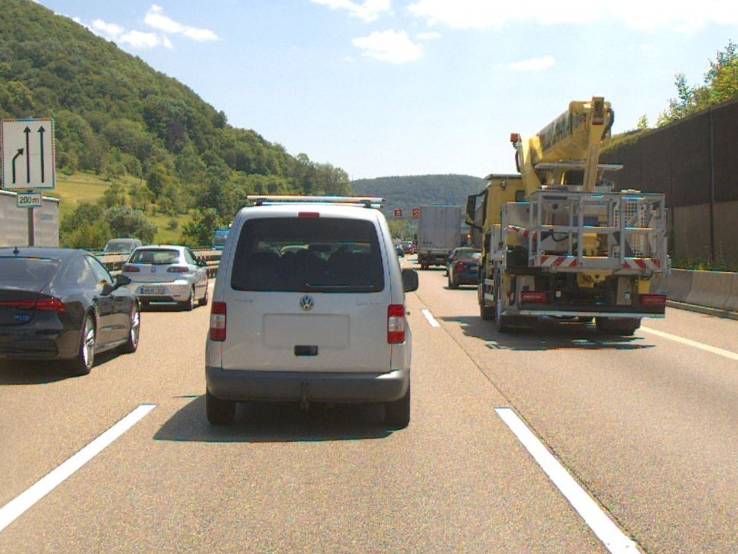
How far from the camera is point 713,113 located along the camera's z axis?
121 feet

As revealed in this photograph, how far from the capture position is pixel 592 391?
1302cm

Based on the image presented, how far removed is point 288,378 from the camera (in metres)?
9.55

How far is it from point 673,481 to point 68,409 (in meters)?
5.78

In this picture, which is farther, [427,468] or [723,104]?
[723,104]

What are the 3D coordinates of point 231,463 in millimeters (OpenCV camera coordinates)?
(-959, 1240, 8692)

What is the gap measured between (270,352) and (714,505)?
3710 millimetres

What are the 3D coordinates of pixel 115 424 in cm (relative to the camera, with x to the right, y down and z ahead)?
(-212, 118, 1040)

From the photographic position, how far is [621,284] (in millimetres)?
21077

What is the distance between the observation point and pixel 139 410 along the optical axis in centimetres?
1127

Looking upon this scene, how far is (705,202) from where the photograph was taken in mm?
38213

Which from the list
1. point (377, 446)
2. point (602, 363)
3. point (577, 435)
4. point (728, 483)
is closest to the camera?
point (728, 483)

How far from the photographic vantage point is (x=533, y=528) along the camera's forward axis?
6757 millimetres

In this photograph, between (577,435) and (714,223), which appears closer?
(577,435)

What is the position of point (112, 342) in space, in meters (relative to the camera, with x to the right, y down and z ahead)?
(-3.29, 0.80, 15.90)

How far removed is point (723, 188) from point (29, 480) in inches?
1228

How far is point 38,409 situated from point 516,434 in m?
4.38

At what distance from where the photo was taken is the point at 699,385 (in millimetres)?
13655

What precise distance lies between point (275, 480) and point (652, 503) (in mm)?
2463

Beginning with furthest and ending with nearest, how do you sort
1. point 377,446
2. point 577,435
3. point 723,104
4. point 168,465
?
point 723,104, point 577,435, point 377,446, point 168,465

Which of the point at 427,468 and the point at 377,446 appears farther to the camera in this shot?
the point at 377,446

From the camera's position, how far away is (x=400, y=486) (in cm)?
787

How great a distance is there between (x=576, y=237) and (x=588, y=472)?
1337 centimetres
